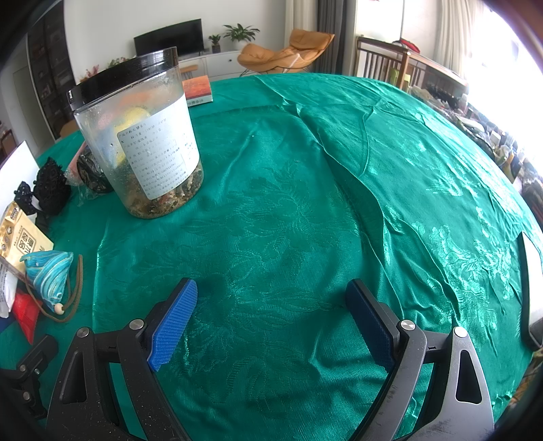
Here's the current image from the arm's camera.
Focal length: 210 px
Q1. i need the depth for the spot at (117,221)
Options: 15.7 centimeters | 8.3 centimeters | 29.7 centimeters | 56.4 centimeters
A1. 15.7 centimeters

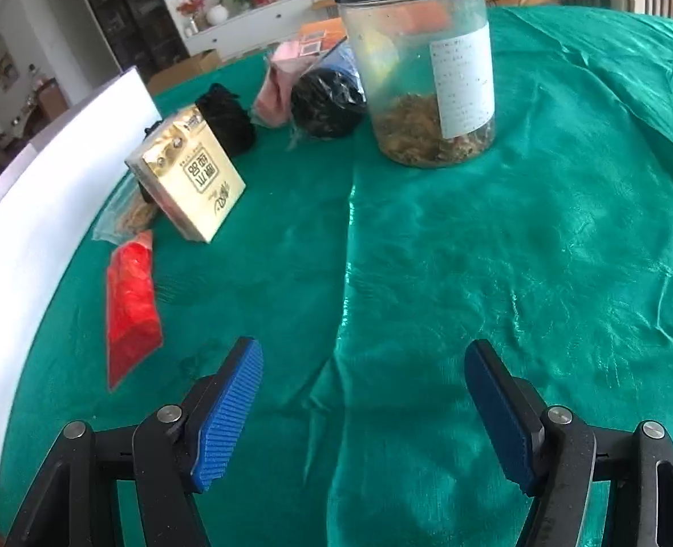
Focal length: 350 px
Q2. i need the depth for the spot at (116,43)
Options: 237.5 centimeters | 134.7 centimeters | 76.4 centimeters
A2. 237.5 centimeters

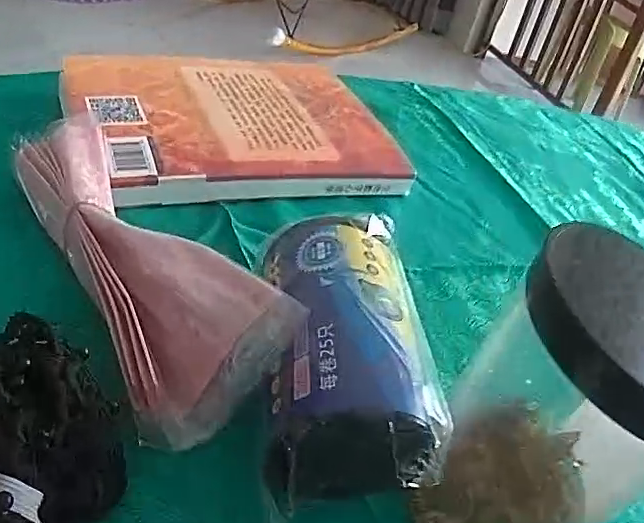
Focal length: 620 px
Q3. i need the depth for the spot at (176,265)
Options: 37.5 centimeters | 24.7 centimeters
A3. 24.7 centimeters

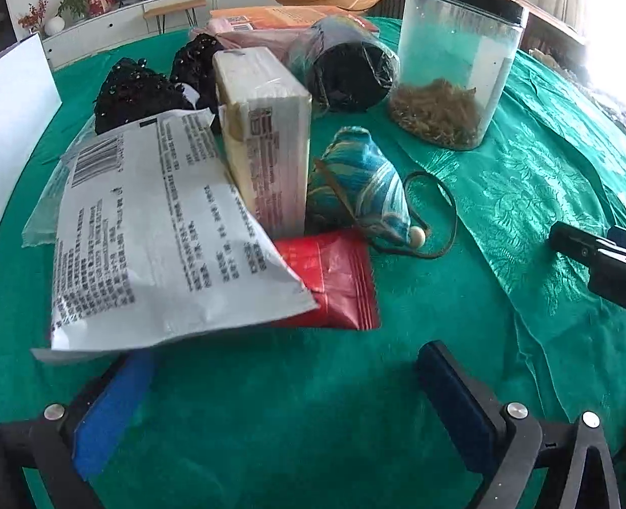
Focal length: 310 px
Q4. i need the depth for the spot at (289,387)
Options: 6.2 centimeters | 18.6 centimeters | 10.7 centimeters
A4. 10.7 centimeters

